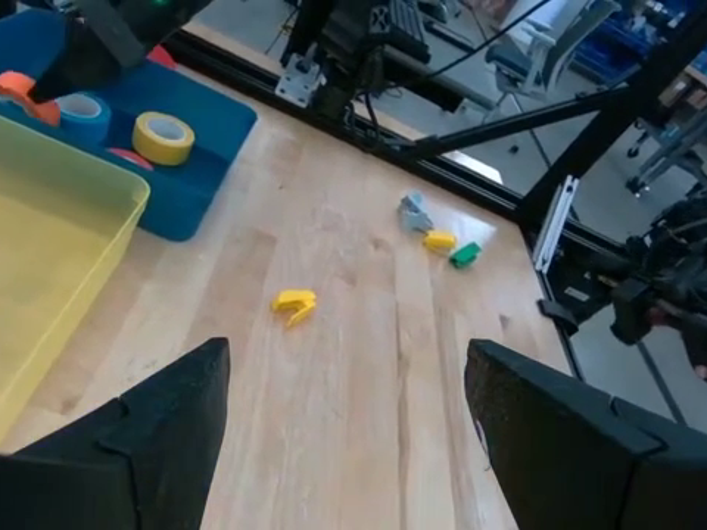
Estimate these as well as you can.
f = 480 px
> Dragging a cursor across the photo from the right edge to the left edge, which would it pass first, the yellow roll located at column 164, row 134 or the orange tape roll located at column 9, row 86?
the yellow roll
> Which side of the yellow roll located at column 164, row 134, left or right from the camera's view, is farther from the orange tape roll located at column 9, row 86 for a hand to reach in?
right
